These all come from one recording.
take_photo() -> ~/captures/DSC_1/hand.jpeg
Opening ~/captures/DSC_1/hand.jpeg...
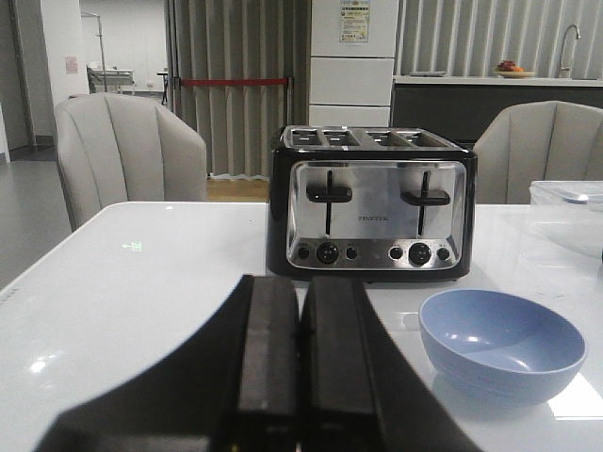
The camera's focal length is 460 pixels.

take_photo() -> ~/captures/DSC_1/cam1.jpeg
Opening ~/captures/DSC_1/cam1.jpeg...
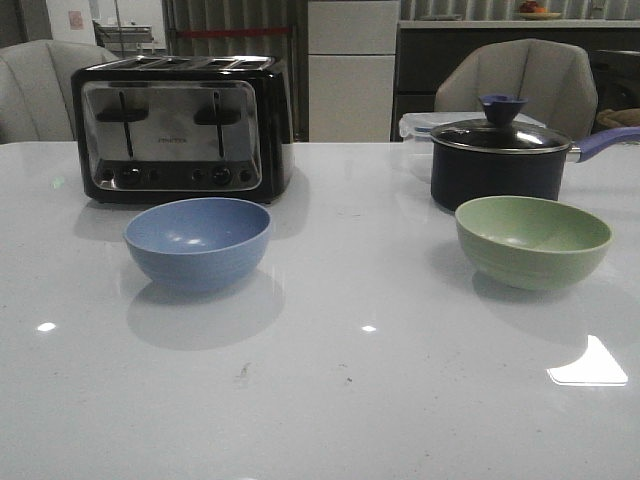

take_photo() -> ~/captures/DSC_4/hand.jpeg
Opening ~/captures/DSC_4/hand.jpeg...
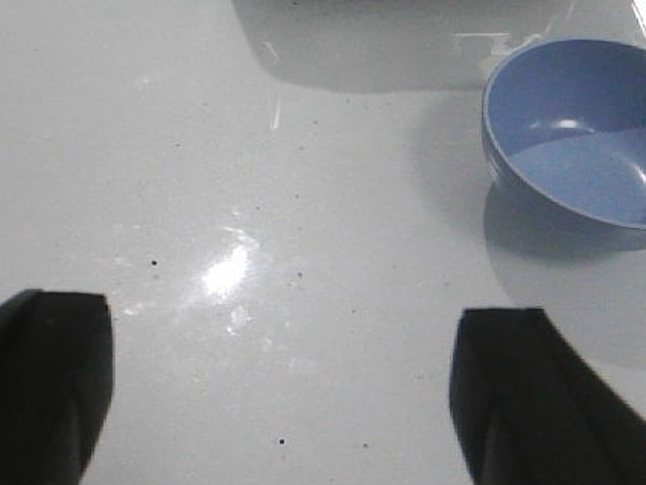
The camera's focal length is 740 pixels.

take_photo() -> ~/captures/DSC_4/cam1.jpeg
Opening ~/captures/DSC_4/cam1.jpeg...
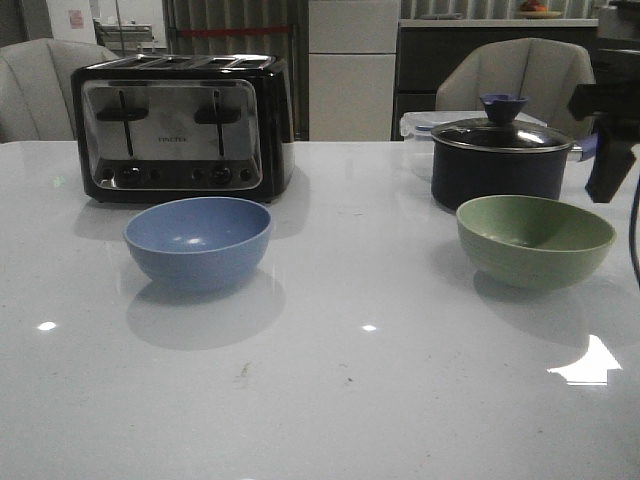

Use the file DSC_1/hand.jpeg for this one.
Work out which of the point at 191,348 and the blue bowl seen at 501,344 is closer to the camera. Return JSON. {"result": "point at 191,348"}
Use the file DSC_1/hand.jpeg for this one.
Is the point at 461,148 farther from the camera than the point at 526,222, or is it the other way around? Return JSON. {"result": "point at 526,222"}
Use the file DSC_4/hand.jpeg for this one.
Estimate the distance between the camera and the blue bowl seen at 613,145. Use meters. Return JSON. {"result_m": 0.450}
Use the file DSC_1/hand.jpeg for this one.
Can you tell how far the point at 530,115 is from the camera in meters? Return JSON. {"result_m": 1.711}
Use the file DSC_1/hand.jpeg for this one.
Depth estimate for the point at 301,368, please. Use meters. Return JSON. {"result_m": 0.086}
